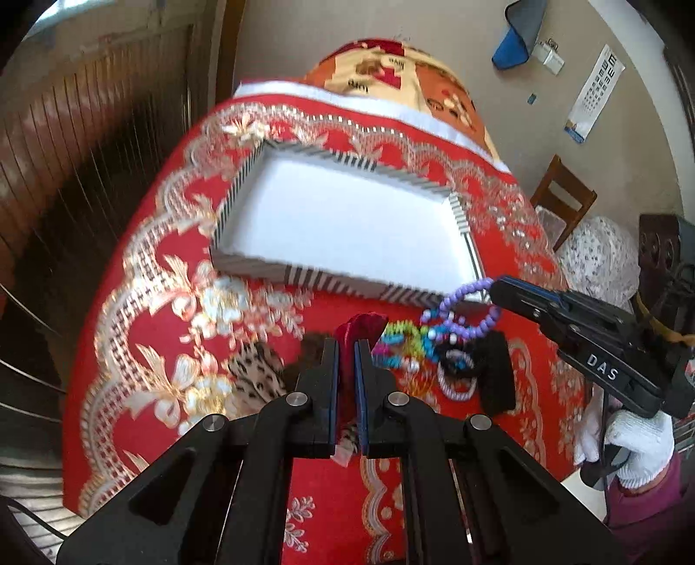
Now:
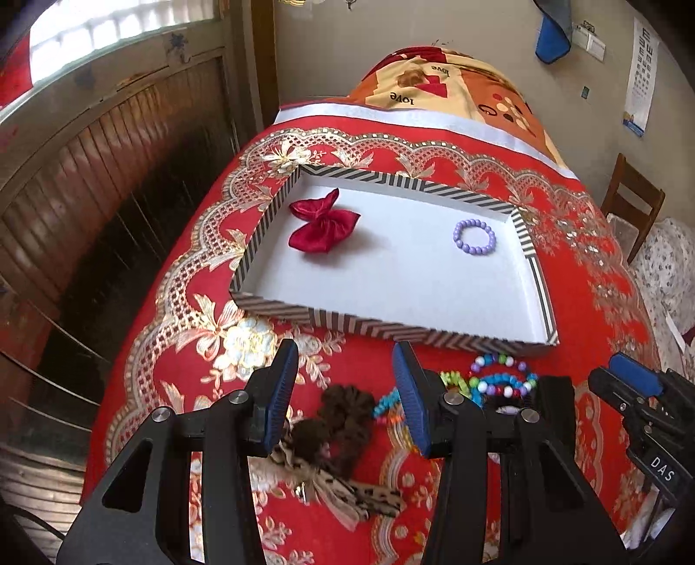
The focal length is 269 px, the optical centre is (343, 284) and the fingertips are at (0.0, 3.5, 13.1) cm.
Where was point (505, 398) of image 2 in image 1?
[451, 345]
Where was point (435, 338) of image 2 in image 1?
[391, 293]
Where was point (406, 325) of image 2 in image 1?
[370, 279]
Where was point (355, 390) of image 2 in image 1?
[330, 336]
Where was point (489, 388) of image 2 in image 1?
[437, 335]
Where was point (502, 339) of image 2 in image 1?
[446, 295]
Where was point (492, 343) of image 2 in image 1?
[437, 299]
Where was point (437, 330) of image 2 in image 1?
[394, 284]
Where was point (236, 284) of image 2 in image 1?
[215, 243]
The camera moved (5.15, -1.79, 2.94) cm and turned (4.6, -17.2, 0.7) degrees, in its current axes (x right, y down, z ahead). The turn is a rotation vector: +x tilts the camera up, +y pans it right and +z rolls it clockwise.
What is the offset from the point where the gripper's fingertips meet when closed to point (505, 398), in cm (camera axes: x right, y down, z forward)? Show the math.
Match in image 1: (451, 345)
Lens distortion: too large to triangulate
Depth: about 19.5 cm
Right of the camera: about 14.6 cm
Down from the camera: about 10.3 cm
Offset = (right, down, depth) - fingertips = (14.6, 10.3, 19.5) - (0.0, 3.5, 13.1) = (14.6, 6.8, 6.4) cm
Between the fingers? no
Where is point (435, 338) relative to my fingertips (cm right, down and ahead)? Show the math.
Match in image 1: (391, 293)
Lens distortion: too large to triangulate
Depth: about 22.1 cm
Right of the camera: about 8.0 cm
Down from the camera: about 4.7 cm
Offset = (right, down, depth) - fingertips = (8.0, 4.7, 22.1) - (0.0, 3.5, 13.1) = (8.0, 1.2, 9.0) cm
Between the fingers? no
